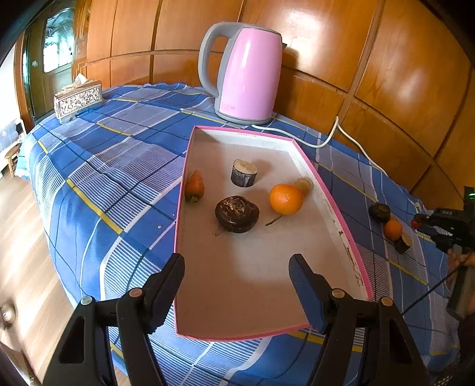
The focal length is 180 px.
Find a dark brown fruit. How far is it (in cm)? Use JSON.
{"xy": [237, 213], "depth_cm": 17.8}
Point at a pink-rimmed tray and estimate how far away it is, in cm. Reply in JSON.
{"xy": [332, 206], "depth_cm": 21.4}
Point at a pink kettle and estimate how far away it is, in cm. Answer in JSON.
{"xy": [248, 77], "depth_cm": 31.1}
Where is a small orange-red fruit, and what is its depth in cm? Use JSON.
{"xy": [194, 187], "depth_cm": 19.8}
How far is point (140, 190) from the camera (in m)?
0.204
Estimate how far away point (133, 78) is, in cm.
60.7
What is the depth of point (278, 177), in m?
0.271
